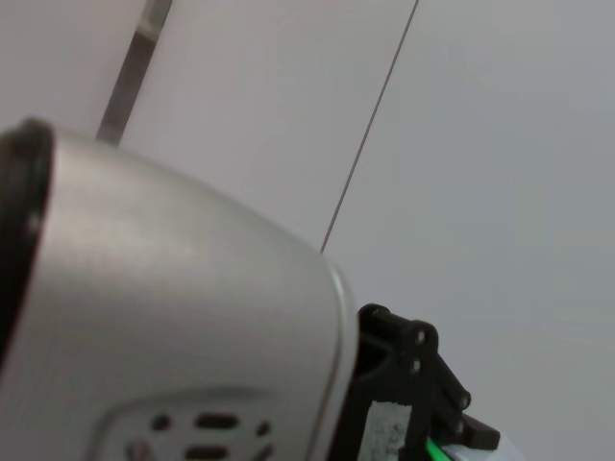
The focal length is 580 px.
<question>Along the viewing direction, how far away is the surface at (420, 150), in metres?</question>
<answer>0.533 metres from the camera.</answer>
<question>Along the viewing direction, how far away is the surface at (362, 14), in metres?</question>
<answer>0.597 metres from the camera.</answer>
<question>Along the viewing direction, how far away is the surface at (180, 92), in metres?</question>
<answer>0.741 metres from the camera.</answer>
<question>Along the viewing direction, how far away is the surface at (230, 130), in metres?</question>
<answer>0.675 metres from the camera.</answer>
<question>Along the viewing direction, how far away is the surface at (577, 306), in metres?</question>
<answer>0.446 metres from the camera.</answer>
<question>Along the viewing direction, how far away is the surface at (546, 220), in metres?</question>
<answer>0.467 metres from the camera.</answer>
